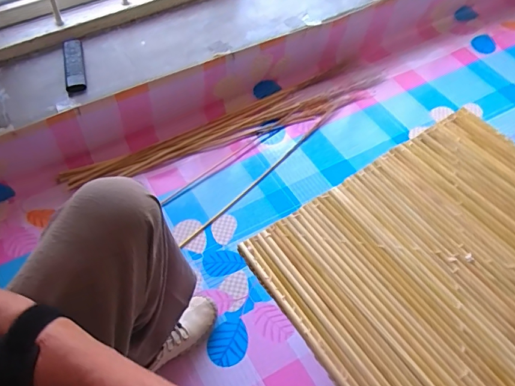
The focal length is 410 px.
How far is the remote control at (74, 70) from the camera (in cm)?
95.9
